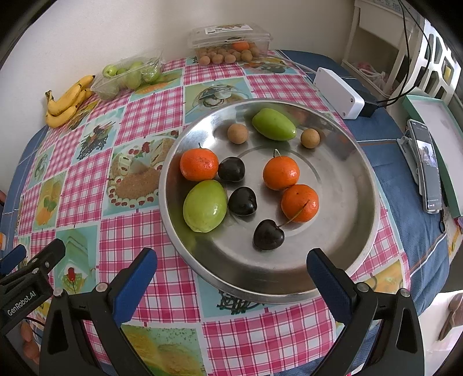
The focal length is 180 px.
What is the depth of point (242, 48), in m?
0.290
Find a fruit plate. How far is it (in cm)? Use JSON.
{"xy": [224, 255], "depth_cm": 15.7}
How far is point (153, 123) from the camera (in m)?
0.247
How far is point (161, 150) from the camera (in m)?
0.218
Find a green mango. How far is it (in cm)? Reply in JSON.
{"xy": [270, 123], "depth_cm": 19.1}
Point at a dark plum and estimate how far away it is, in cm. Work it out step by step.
Location: (242, 201)
Opposite edges: (240, 187), (244, 216)
Apparent size = sqrt((244 - 240)^2 + (216 - 187)^2) = 29 px
Physical size ≈ 2.6 cm
Depth = focal length * physical size / apparent size = 180 * 2.6 / 29 = 16.1 cm
